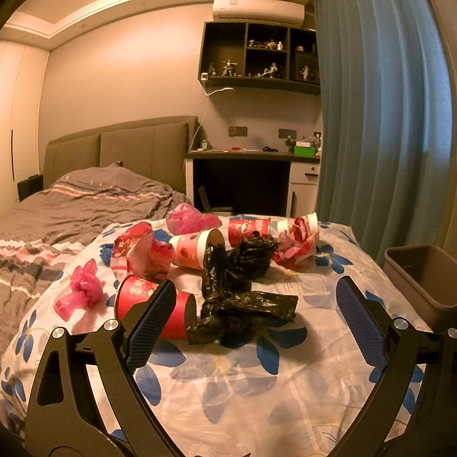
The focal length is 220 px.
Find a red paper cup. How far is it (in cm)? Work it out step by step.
Location: (240, 229)
Edge pixels: (228, 232), (269, 232)
Span in pixels = 269 - 228 = 41 px
Actual span: about 8.1 cm
Distance from the camera = focal length * actual span / span in pixels = 220 * 8.1 / 41 = 43.5 cm
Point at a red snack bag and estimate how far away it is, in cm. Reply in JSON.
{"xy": [138, 254], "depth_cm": 26.1}
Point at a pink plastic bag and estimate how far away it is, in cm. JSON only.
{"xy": [185, 219], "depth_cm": 37.6}
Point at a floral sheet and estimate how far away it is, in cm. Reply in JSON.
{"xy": [287, 389], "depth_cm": 16.7}
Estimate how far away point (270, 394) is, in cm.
16.1
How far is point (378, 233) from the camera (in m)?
0.822
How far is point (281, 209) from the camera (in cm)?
159.9
